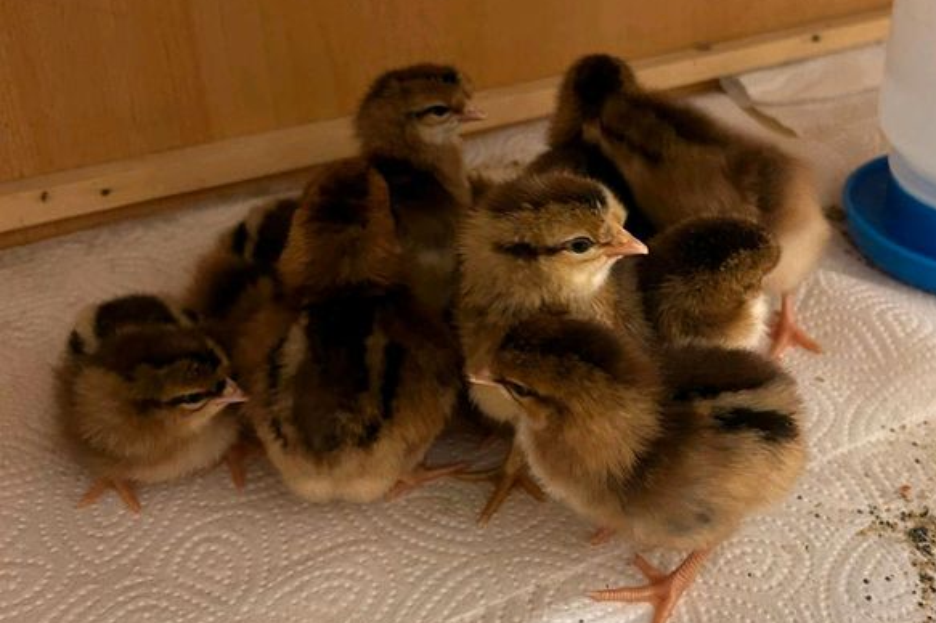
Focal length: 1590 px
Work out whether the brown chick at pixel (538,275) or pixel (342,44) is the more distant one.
Pixel (342,44).
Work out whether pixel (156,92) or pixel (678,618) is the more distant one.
Pixel (156,92).
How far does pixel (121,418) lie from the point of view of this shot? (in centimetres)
40 centimetres.
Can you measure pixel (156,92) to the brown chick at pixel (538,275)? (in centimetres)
18 centimetres.
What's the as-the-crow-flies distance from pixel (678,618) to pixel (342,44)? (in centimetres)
24 centimetres.
